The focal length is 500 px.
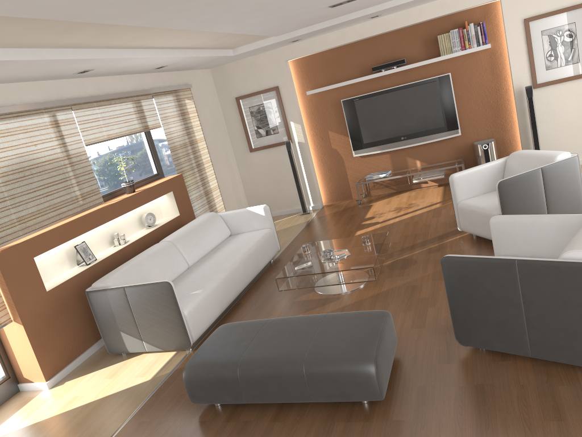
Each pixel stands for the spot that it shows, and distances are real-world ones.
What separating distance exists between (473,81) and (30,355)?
6.27m

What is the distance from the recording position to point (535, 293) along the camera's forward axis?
273cm

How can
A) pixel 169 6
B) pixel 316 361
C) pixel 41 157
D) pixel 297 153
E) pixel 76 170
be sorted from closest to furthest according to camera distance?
1. pixel 316 361
2. pixel 169 6
3. pixel 41 157
4. pixel 76 170
5. pixel 297 153

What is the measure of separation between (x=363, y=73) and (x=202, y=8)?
4380 millimetres

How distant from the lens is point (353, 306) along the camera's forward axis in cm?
425

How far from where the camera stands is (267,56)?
24.8 ft

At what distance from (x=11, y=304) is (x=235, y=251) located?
2159 millimetres

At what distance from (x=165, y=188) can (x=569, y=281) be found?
15.4ft

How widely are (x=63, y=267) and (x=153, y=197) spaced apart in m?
1.40

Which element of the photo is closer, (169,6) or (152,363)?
(169,6)

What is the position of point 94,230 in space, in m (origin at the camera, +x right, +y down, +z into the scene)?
(-2.07, 0.12, 5.29)

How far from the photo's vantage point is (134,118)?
5930mm

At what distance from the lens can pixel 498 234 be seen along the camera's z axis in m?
3.52

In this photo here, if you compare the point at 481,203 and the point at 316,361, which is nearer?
the point at 316,361

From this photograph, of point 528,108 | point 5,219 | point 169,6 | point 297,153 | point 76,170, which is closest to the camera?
point 169,6

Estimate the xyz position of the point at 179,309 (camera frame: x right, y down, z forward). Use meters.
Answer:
(-0.89, 0.73, 4.04)

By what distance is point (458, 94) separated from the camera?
7.13 m

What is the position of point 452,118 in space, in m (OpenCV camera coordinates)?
(2.30, -1.42, 7.16)

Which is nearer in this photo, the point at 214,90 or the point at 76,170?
the point at 76,170

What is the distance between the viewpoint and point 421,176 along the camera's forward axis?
7.31 metres

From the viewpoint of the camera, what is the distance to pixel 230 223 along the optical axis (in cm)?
617

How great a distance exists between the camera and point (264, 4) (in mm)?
3872

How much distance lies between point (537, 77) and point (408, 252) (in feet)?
10.7
